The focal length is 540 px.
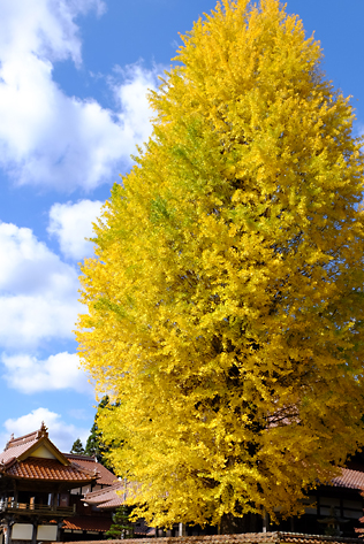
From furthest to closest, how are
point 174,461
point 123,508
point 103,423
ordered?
point 123,508 > point 103,423 > point 174,461

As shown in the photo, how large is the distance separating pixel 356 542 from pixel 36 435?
1818cm

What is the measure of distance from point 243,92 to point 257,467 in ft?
34.3

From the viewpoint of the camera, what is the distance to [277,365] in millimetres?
13626

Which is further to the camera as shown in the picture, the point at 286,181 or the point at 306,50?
the point at 306,50

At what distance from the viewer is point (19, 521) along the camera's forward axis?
970 inches

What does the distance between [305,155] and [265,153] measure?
1844mm

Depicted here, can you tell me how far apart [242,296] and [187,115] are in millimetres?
6205

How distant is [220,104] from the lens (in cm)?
1606

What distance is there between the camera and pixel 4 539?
26.2 metres

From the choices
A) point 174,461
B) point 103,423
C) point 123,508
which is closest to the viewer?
point 174,461

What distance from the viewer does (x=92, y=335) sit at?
599 inches

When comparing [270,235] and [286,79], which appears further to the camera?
[286,79]

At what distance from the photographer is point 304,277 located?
44.4 feet

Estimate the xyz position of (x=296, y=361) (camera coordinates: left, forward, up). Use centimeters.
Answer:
(-297, 1402, -233)

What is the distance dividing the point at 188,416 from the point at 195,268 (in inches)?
148

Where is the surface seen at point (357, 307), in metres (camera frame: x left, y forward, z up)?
(-4.61, 14.32, -0.94)

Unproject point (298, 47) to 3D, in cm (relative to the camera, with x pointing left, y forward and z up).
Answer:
(-348, 1657, 669)

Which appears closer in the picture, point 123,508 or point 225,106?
point 225,106

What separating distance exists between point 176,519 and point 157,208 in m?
8.10

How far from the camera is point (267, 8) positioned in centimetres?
1764

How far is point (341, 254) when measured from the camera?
1481cm

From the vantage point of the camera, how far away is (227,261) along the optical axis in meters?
12.8
